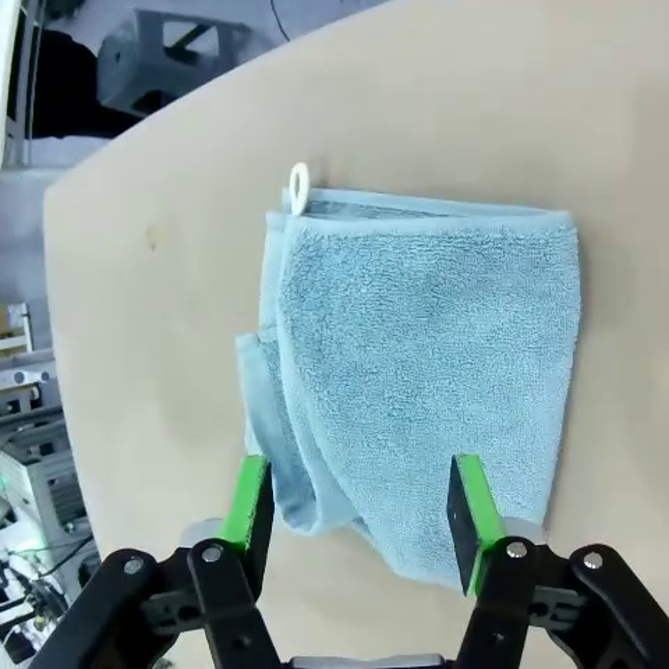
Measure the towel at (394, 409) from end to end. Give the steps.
Physical size: about 17.5 cm
Endpoints: (374, 545), (427, 200)
Size in pixels = sqrt((427 - 374)^2 + (545 - 200)^2) = 349 px
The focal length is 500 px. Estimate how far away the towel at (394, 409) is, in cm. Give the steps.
Depth = focal length * physical size / size in pixels = 500 * 17.5 / 349 = 25.1 cm
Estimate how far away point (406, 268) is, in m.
0.220
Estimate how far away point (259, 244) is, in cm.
31.2
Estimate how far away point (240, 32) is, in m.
1.470
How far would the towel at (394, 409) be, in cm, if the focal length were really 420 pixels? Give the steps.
Depth = focal length * physical size / size in pixels = 420 * 17.5 / 349 = 21.1 cm
